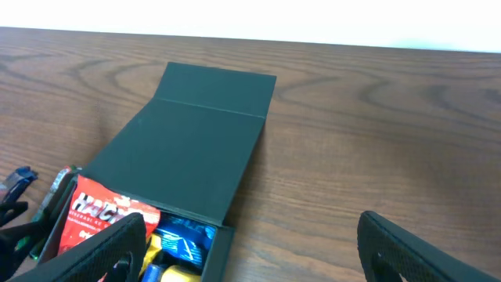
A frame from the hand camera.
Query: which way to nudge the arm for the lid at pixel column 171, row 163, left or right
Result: left
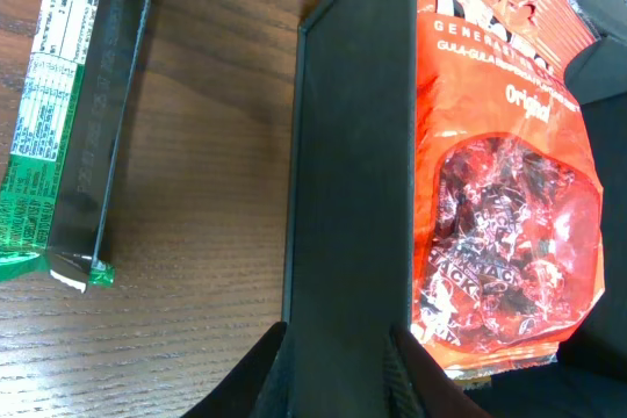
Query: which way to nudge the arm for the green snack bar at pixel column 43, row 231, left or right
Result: left
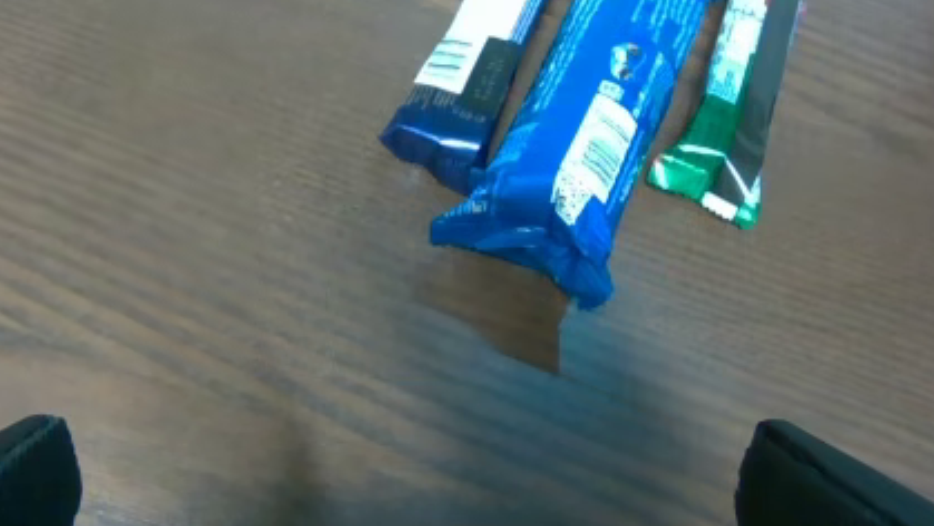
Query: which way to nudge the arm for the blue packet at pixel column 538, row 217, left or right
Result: right
